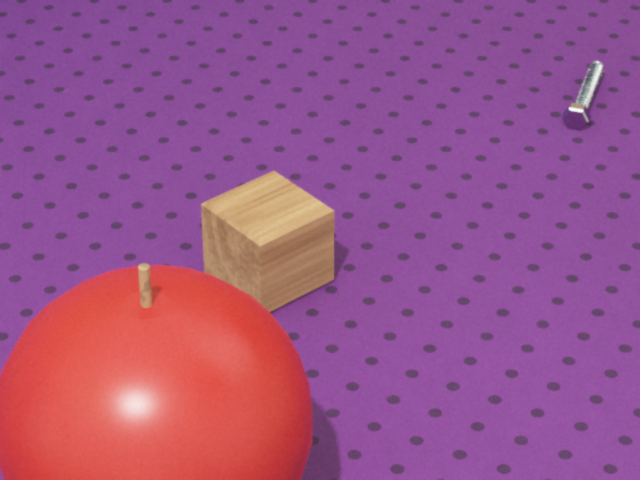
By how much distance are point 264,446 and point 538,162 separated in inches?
8.06

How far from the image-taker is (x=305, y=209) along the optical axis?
1.593ft

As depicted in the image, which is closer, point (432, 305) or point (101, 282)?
point (101, 282)

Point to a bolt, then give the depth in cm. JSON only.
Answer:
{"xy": [583, 99], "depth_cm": 57.3}

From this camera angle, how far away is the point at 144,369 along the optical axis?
0.371 m

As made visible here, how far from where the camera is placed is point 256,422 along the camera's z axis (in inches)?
14.84

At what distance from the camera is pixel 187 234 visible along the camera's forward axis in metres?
0.521

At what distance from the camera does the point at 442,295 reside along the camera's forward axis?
497 millimetres

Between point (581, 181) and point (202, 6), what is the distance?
0.552 ft

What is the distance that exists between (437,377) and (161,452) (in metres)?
0.119

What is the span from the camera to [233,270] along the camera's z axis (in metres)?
0.490

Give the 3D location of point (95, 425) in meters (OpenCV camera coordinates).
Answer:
(-0.047, 0.039, 0.369)

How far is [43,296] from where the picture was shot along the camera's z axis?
1.629 ft

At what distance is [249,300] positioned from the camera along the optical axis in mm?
398

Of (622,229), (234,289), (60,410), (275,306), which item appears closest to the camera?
(60,410)

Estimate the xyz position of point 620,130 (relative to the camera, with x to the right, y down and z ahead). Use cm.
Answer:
(9.7, -3.5, 56.9)

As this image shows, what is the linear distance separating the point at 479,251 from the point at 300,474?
139 mm

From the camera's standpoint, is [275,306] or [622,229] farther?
[622,229]
